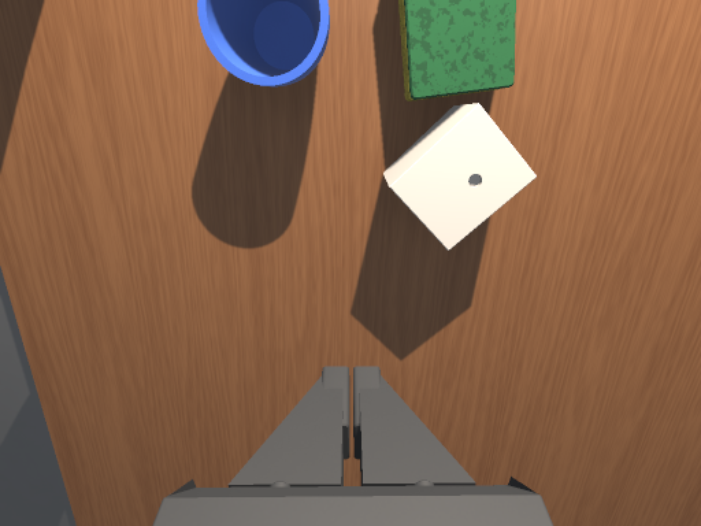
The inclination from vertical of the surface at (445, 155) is 90 deg.
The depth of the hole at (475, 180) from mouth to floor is 3 mm.
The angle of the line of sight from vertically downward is 20 deg.
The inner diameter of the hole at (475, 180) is 7 mm.
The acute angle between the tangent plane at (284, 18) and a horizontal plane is 0 deg.
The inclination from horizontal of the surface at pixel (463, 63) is 0 deg.
